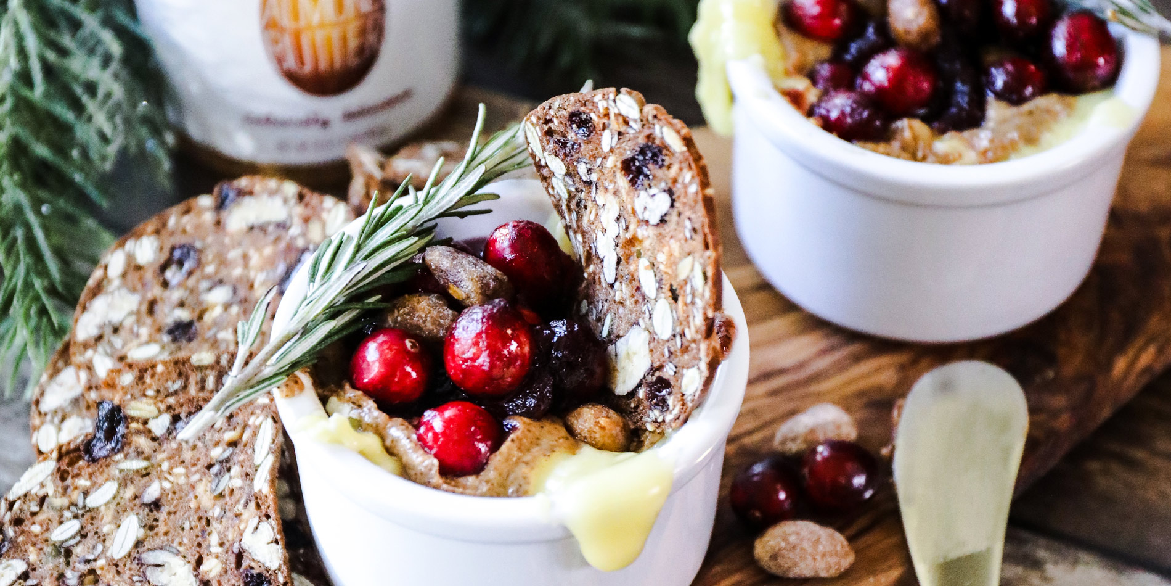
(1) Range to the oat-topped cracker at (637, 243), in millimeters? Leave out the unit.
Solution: 299
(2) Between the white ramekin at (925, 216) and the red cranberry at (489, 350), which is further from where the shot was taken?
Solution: white ramekin
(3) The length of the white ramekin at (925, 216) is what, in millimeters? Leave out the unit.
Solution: 85
